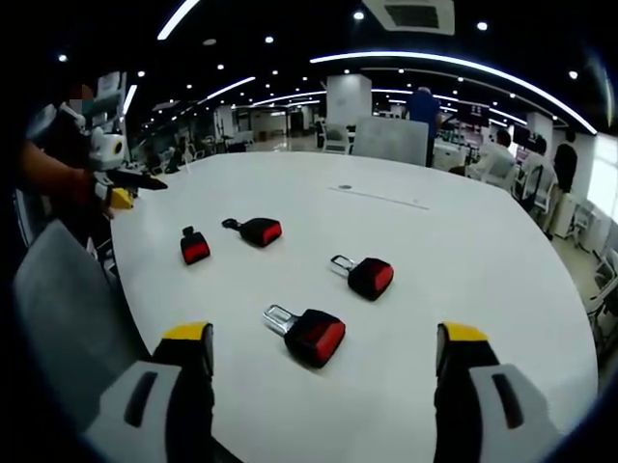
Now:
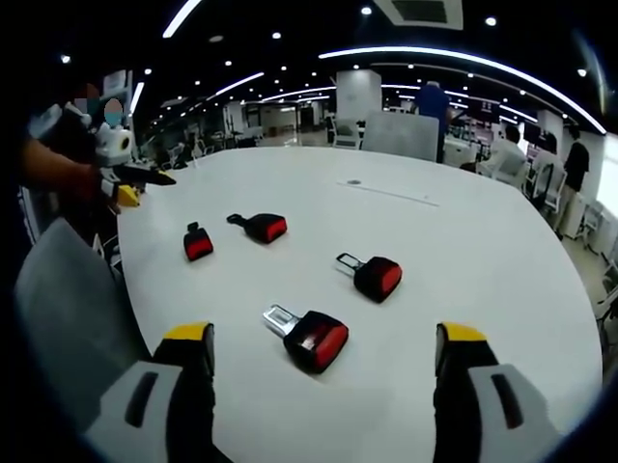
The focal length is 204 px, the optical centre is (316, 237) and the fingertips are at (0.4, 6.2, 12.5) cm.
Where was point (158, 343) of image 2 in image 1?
[157, 343]
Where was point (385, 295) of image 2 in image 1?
[378, 294]
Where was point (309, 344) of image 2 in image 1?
[308, 340]
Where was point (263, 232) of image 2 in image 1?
[258, 236]
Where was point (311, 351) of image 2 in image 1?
[311, 347]
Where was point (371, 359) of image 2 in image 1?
[368, 354]
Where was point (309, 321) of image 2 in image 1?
[308, 319]
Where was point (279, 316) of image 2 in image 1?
[278, 316]
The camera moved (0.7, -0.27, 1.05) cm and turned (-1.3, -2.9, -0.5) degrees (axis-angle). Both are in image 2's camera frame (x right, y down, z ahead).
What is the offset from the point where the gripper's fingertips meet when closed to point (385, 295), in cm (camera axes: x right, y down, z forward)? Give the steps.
Match in image 1: (378, 294)
Lens distortion: small
With the camera's turn undone = (378, 294) rotated by (1.3, 2.9, 0.5) degrees = (389, 291)
Shift in x = 389 − 385 = 4 px, too small to triangulate
Depth by eye ≈ 21.3 cm
Right of the camera ≈ 7.8 cm
Down from the camera ≈ 6.6 cm
Offset = (right, down, depth) − fingertips = (7.8, 6.6, 21.3) − (0.4, 6.2, 12.5) = (7.4, 0.4, 8.8) cm
Would closing now pinch that exact spot? no
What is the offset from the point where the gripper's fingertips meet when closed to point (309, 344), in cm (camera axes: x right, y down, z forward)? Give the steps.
Match in image 1: (308, 340)
Lens distortion: small
With the camera's turn undone = (308, 340) rotated by (1.3, 2.9, 0.5) degrees = (317, 334)
Shift in y = 334 − 344 = -10 px
Pixels from centre = 334 − 237 = 97 px
Depth = (focal length × move down − pixels from centre × move ahead) / shift = (204 × (-0.27) − 97 × 1.05) / (-10) = (-55.08 − 101.85) / (-10) = -156.93 / (-10) = 15.7 cm
Right of the camera ≈ -0.6 cm
Down from the camera ≈ 9.1 cm
Offset = (right, down, depth) − fingertips = (-0.6, 9.1, 15.7) − (0.4, 6.2, 12.5) = (-1.0, 2.9, 3.2) cm
Would closing now pinch that exact spot? no
